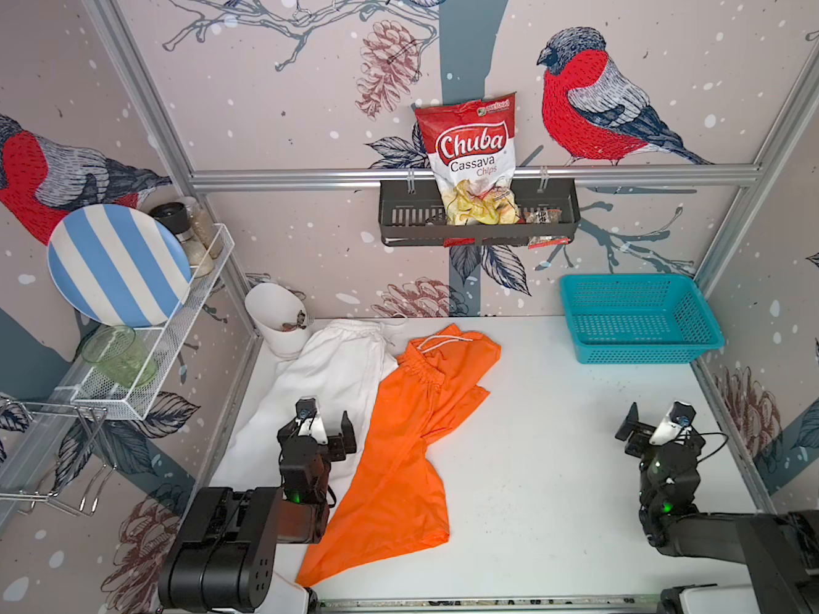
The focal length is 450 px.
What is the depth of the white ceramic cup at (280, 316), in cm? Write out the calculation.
Edges: (261, 281), (300, 352)
Actual span ≈ 19.7 cm
Span in the image = √((300 − 261)² + (352 − 281)²) = 81 px
Depth = focal length × actual span / span in the image = 450 × 19.7 / 81 = 109.4 cm
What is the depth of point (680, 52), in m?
0.807
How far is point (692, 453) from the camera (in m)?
0.691
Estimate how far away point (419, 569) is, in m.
0.850
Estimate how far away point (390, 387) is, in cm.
102.1
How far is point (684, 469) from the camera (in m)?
0.671
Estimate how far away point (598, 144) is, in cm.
93.7
